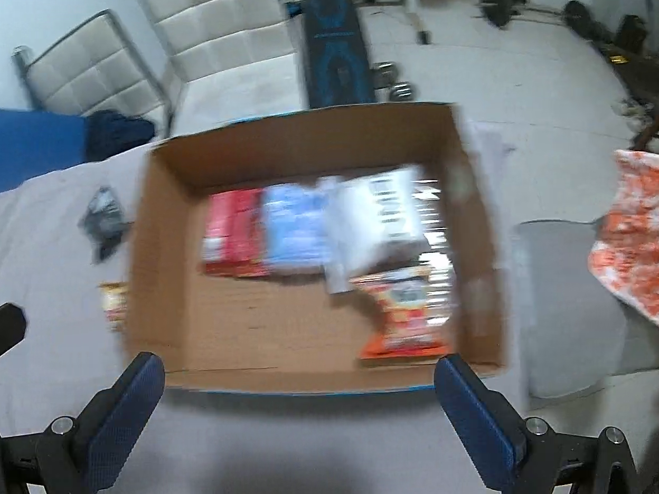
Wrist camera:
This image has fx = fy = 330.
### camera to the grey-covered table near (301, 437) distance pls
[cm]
Roughly 30.9 centimetres from the viewpoint.

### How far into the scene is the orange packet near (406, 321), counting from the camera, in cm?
Depth: 28.0 centimetres.

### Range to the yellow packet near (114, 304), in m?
That's 0.362 metres.

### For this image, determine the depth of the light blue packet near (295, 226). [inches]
Looks like 13.3 inches.

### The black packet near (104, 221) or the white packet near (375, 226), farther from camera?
I'd go with the black packet.

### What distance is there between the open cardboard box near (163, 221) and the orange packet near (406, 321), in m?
About 0.281 metres apart.

